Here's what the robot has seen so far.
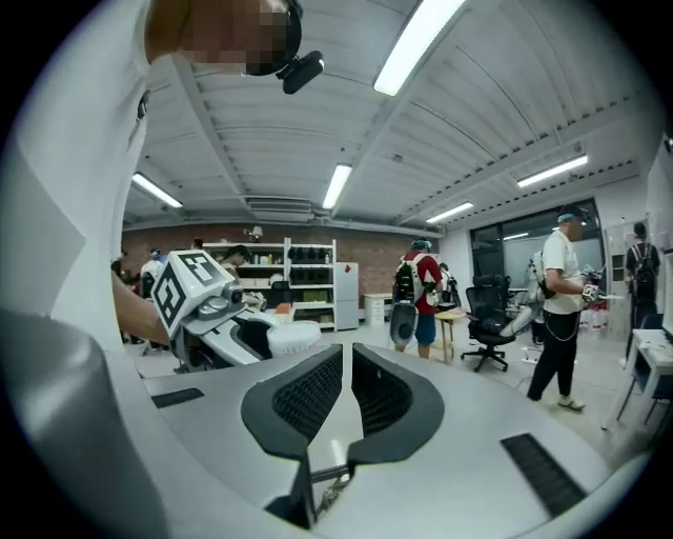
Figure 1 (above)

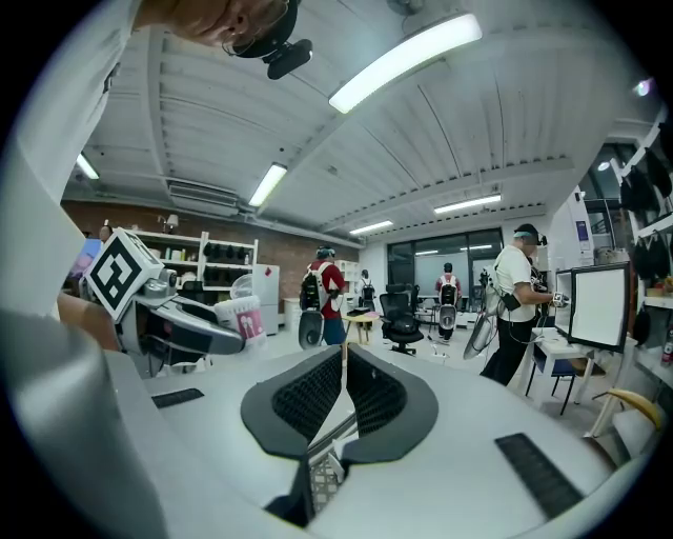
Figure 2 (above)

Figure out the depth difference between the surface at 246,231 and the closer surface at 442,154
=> Approximately 1.7 meters.
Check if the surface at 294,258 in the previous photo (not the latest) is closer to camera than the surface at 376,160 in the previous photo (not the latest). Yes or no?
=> No
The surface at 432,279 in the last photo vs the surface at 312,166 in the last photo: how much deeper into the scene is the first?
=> About 2.2 meters further away.
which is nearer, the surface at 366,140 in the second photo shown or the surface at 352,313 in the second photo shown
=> The surface at 366,140 in the second photo shown is the nearer one.
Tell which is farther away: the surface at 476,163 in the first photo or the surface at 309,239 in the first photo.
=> The farther one is the surface at 309,239 in the first photo.
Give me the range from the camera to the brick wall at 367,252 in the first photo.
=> 4.3 meters from the camera.
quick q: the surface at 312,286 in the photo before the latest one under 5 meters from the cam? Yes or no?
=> Yes
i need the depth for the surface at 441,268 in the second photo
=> 4.2 meters.
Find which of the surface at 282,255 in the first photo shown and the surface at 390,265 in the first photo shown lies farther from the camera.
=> Probably the surface at 390,265 in the first photo shown.
